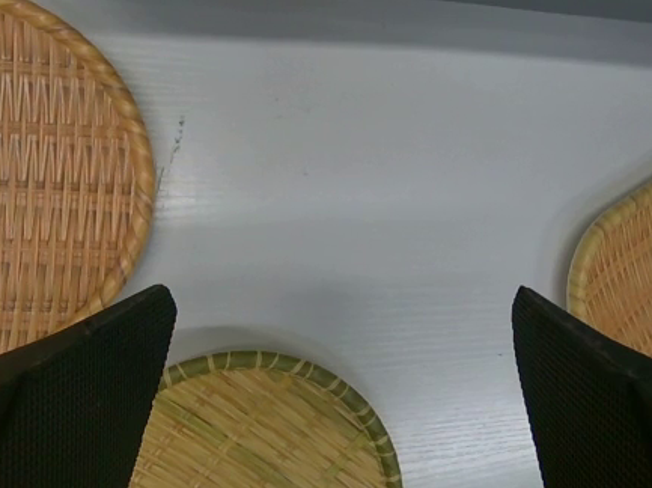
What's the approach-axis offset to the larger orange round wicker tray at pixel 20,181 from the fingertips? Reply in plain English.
About 10.6 cm, forward only.

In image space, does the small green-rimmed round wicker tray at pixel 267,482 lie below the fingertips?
Yes.

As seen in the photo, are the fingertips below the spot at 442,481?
No.

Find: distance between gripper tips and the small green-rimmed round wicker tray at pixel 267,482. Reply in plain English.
Distance is 20.1 cm.

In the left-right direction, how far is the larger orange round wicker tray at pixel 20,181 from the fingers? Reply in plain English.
About 15.2 cm left, I think.

